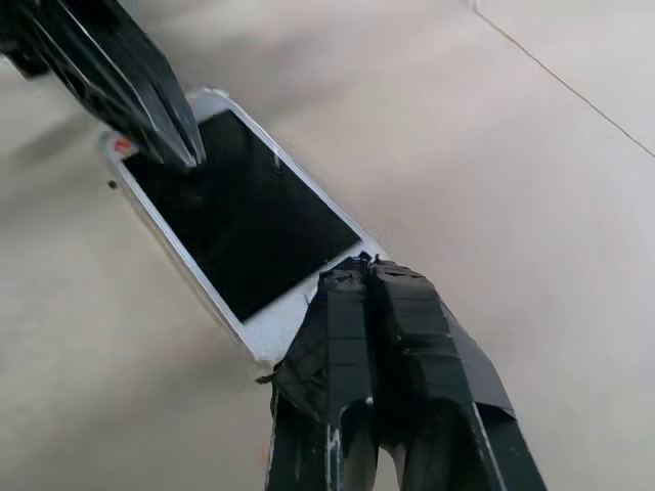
Query: Estimate depth: the point at 571,477.
(A) 109 millimetres
(B) 62 millimetres
Result: A
Query: What distance separates the point at 191,300 from the camera?
(A) 255 millimetres
(B) 129 millimetres
(C) 65 millimetres
Result: B
Query: Tell me the distance from the viewpoint to the point at 478,19.
(A) 209 millimetres
(B) 100 millimetres
Result: A
Query: Could you work out the distance between the point at 571,477 and the point at 501,389?
(A) 137 millimetres
(B) 76 millimetres
(C) 43 millimetres
Result: B
Query: depth of the point at 258,335
(A) 121 millimetres
(B) 58 millimetres
Result: A
Query: Let me know the depth of the point at 501,389.
(A) 23 millimetres
(B) 60 millimetres
(C) 38 millimetres
Result: B
Query: Where along the depth axis is the point at 95,405, counting from the camera?
(A) 113 millimetres
(B) 302 millimetres
(C) 69 millimetres
(D) 185 millimetres
Result: A
